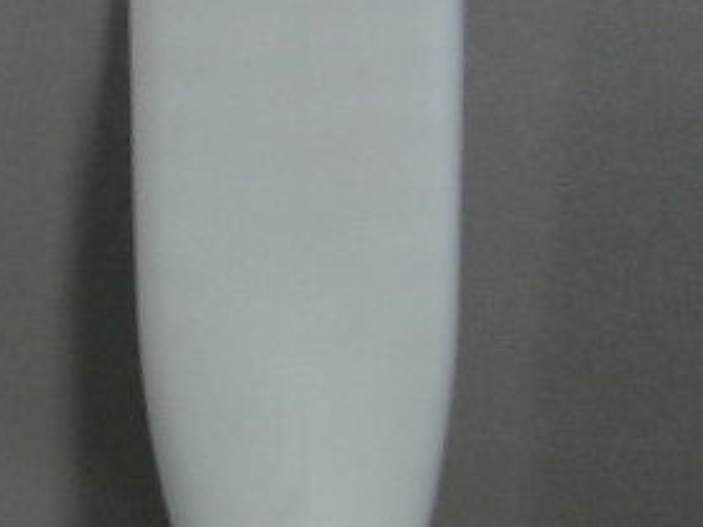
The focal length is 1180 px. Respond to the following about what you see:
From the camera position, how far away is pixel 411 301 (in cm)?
11.3

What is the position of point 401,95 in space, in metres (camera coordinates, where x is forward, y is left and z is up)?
(0.111, -0.005, 0.016)

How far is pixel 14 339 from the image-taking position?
0.247 m

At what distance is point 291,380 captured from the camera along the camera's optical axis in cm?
11.2

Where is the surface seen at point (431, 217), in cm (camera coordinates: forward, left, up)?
(11.3, -0.7, 0.4)

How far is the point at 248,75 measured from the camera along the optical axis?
0.108 meters

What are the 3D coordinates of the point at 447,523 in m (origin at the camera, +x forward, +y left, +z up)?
(0.245, -0.019, -0.052)

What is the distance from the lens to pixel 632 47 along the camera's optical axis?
9.58 inches

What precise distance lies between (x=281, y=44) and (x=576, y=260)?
146 mm

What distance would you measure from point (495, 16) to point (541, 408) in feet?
0.261

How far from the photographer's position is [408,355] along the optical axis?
11.4cm

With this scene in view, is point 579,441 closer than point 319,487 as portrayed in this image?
No

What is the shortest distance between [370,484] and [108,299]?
5.63 inches

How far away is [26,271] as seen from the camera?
0.810 ft

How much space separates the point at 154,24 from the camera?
0.109 meters

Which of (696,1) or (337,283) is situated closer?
(337,283)

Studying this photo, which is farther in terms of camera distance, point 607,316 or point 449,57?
point 607,316

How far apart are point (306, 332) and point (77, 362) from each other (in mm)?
146

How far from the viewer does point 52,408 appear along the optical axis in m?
0.247

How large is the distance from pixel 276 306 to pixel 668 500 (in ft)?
0.510

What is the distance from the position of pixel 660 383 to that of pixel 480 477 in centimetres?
4.0
